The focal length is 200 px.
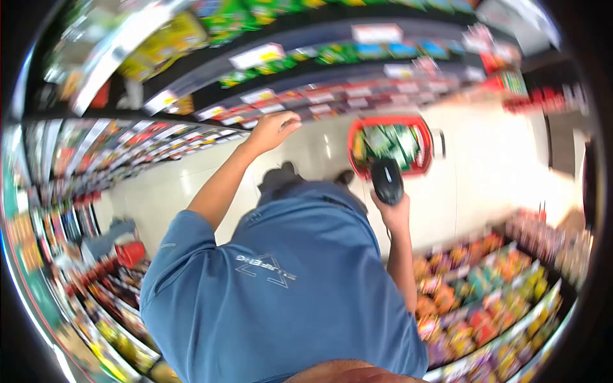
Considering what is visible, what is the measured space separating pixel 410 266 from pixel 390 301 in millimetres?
190

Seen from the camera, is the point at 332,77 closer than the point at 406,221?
No

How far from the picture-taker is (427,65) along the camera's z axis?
0.43 metres

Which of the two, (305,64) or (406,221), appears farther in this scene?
(305,64)

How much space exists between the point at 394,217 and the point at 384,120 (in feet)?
2.29

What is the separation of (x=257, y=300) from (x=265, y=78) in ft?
2.04

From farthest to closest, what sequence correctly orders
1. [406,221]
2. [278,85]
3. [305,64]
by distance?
[278,85] > [305,64] > [406,221]

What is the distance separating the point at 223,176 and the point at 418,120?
96.9 centimetres

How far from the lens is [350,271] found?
0.835ft

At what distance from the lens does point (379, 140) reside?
3.012ft

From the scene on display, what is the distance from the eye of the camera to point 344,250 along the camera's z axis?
0.29 metres

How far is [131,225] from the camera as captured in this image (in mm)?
1627

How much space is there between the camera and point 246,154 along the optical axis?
0.42m

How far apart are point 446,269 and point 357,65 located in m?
1.29

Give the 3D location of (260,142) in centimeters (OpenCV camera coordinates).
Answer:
(-8.6, -9.5, 42.2)

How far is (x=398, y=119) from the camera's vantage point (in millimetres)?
870

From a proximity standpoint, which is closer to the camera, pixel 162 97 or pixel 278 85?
pixel 162 97

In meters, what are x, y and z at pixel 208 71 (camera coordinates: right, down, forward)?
(-0.207, -0.261, 0.355)

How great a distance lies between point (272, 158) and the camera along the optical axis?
4.325 feet

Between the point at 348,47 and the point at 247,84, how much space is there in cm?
35.9

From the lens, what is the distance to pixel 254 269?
205mm

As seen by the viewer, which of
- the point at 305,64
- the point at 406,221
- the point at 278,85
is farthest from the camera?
the point at 278,85

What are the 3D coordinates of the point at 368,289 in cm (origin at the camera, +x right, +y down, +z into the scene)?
(9.4, 14.3, 23.1)
